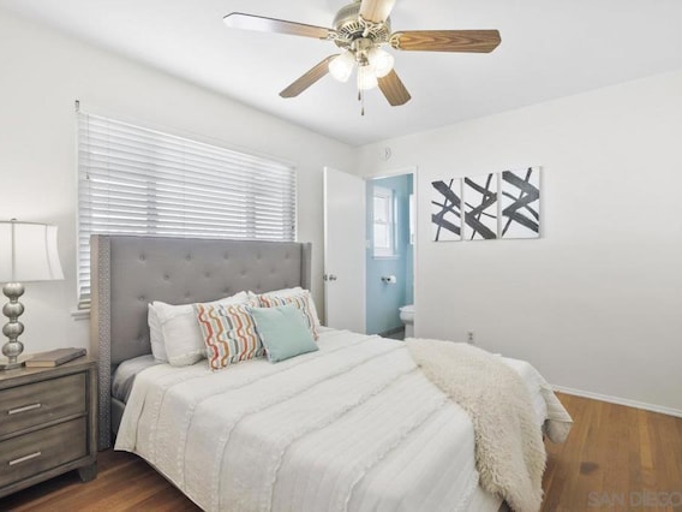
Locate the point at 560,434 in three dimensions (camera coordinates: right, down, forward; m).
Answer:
(1.22, 0.99, 1.96)

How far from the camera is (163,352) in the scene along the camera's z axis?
215 cm

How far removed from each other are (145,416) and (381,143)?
349 centimetres

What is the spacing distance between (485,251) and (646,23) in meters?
1.94

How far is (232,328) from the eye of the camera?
2.15 metres

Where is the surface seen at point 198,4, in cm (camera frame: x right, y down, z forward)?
(-75, -132, 190)

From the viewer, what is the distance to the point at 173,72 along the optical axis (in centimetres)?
261

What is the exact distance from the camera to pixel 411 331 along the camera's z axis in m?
4.62

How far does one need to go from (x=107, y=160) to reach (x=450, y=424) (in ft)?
8.31

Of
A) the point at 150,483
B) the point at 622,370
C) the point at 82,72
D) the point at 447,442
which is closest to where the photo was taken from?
the point at 447,442

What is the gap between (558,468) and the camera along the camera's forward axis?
6.44 ft

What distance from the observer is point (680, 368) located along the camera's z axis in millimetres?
2535

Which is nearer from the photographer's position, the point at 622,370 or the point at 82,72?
the point at 82,72

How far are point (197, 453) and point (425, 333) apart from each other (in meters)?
2.75

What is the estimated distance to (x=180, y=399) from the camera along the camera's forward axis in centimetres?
166

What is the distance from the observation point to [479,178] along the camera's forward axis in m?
3.44

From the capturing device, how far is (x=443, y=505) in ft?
3.64

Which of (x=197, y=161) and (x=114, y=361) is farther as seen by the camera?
(x=197, y=161)

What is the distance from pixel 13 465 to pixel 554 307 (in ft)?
11.9

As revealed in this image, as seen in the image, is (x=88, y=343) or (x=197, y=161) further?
(x=197, y=161)

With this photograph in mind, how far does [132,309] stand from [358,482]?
1.87 m

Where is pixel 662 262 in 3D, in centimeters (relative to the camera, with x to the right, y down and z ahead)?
(237, 5, 259)

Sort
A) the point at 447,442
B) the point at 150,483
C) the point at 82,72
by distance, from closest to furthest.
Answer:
the point at 447,442 < the point at 150,483 < the point at 82,72
